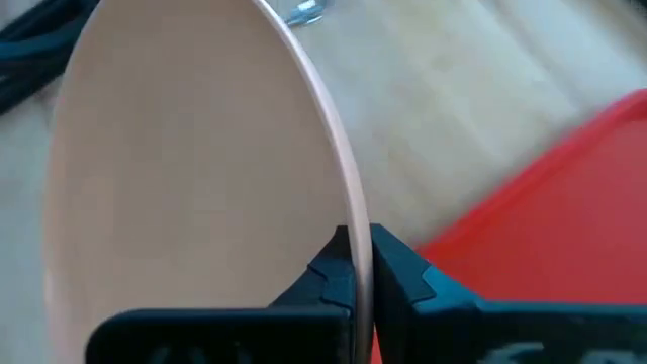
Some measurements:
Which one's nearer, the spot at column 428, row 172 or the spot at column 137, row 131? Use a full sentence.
Of the spot at column 137, row 131 and the spot at column 428, row 172, the one nearer the lens is the spot at column 137, row 131.
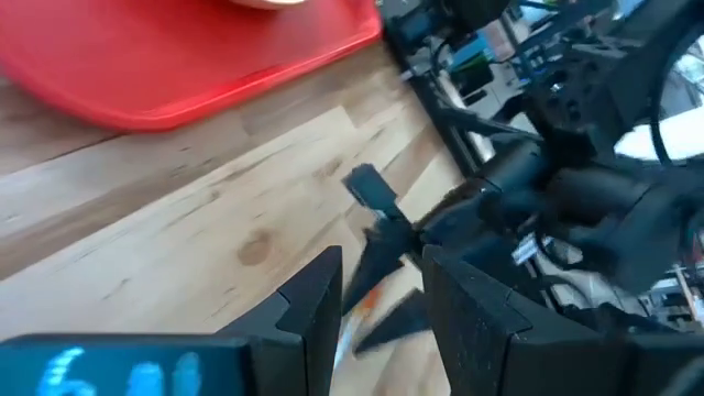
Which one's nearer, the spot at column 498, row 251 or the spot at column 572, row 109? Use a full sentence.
Of the spot at column 572, row 109 and the spot at column 498, row 251, the one nearer the lens is the spot at column 498, row 251.
